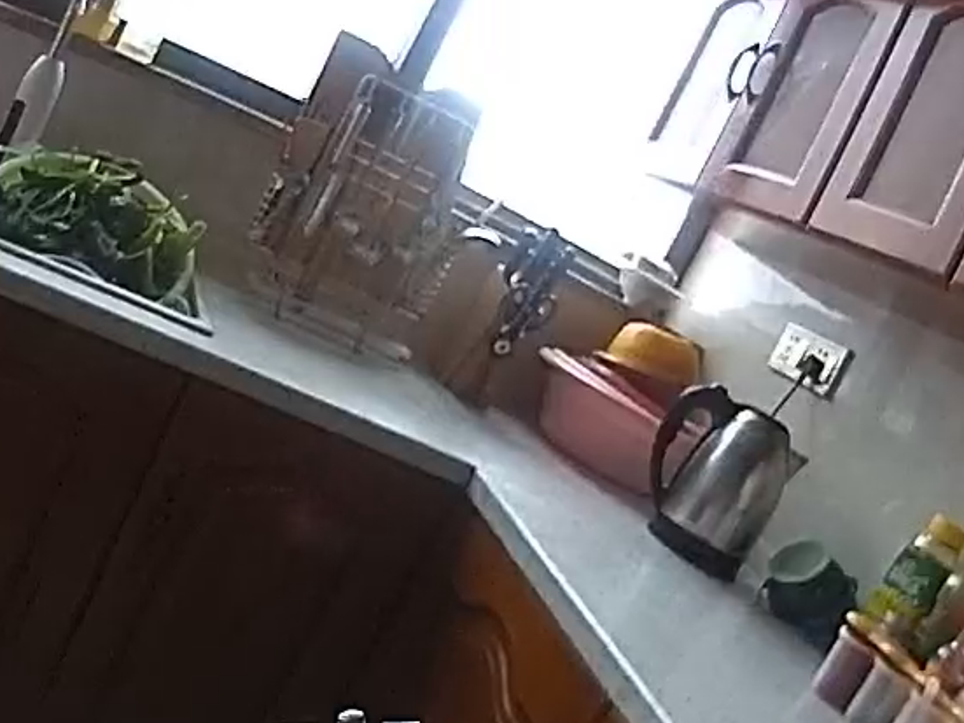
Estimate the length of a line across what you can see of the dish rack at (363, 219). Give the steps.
Real size ≈ 29.5 cm
Opposite edges: (281, 161), (456, 245)
Size in the image = √((456 - 281)² + (245 - 161)²) = 194 px
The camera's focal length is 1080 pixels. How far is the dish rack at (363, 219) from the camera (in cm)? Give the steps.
Distance = focal length × real size / size in the image = 1080 × 29.5 / 194 = 164.2 cm
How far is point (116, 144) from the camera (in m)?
1.602
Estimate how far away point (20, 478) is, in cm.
122.5
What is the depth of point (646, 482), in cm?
156.3
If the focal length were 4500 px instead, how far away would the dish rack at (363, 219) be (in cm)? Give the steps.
Distance = focal length × real size / size in the image = 4500 × 29.5 / 194 = 684.3 cm
